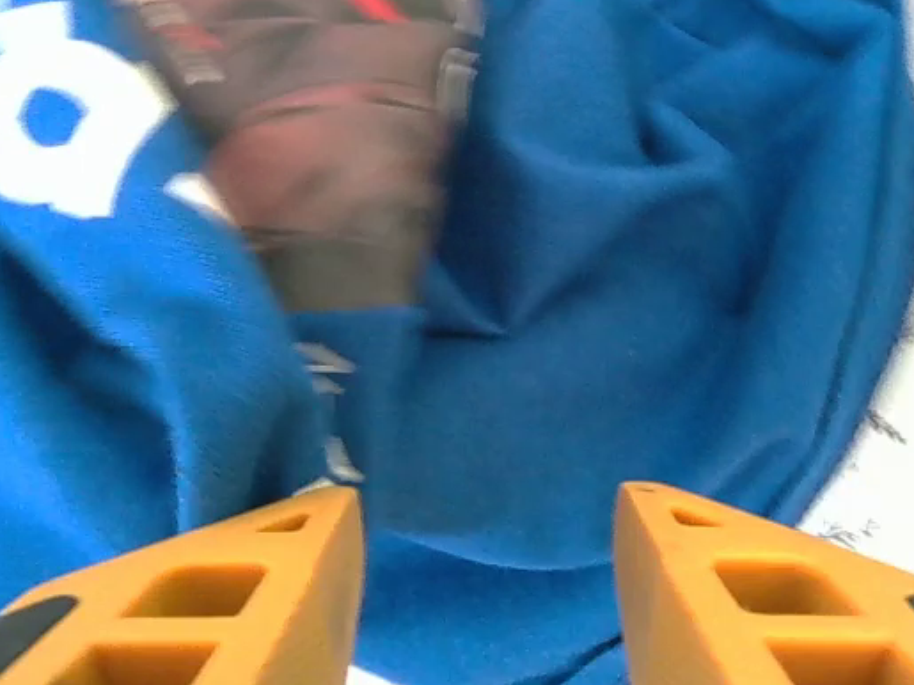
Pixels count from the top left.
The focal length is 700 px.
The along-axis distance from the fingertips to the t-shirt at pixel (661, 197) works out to 74 mm.
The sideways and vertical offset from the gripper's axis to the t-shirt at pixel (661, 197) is 38 mm to the right and 18 mm up.
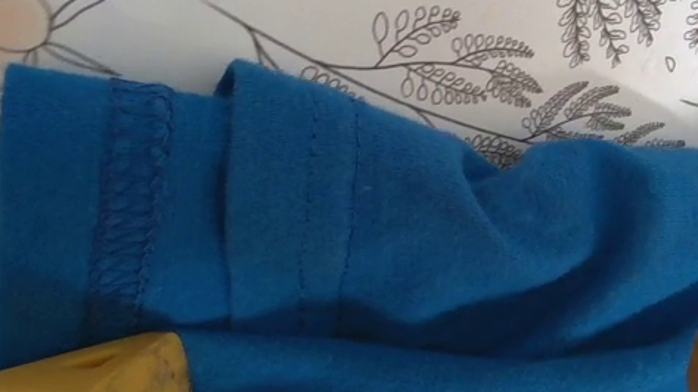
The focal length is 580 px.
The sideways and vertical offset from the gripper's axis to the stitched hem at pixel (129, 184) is 42 mm to the left and 33 mm up.
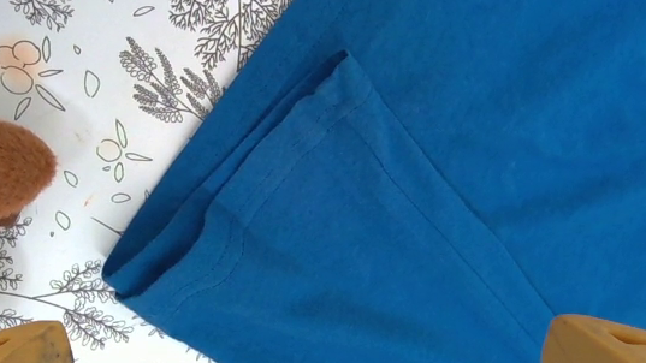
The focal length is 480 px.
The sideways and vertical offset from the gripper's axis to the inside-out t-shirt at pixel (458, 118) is 69 mm to the right and 0 mm up.
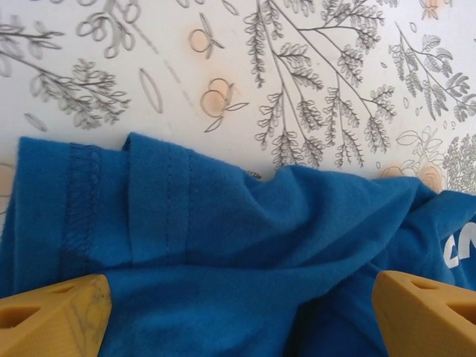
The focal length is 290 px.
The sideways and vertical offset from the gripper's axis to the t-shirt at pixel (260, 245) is 7 mm to the right and 7 mm up.
